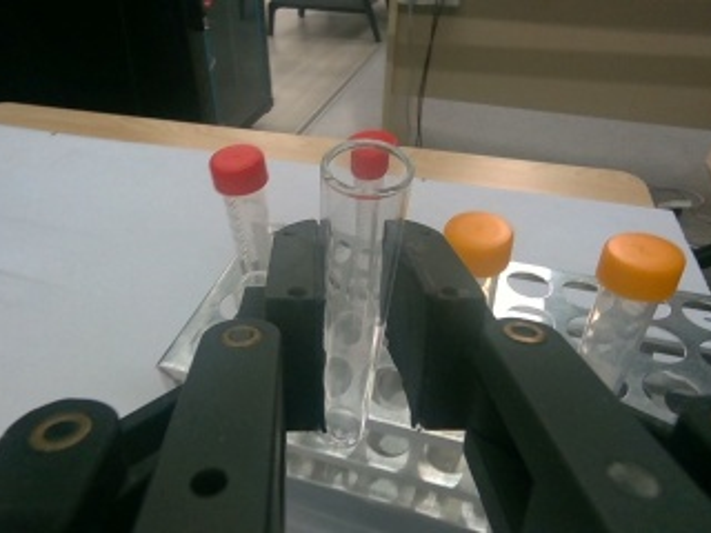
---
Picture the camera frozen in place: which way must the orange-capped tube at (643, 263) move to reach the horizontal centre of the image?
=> left
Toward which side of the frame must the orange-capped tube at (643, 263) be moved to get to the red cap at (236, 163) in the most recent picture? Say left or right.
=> left
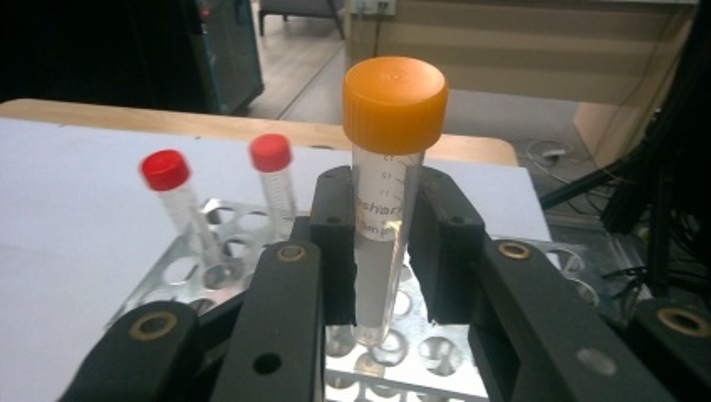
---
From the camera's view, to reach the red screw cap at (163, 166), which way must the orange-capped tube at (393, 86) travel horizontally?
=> left
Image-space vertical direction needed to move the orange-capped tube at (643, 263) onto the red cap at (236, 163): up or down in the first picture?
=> up
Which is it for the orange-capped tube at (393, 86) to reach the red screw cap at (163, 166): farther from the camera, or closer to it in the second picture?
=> farther
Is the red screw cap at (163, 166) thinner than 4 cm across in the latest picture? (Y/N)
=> Y
